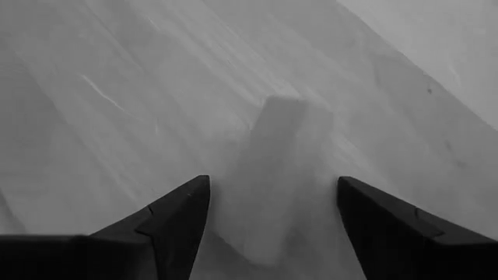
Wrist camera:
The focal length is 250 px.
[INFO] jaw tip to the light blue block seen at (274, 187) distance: 1.5 centimetres
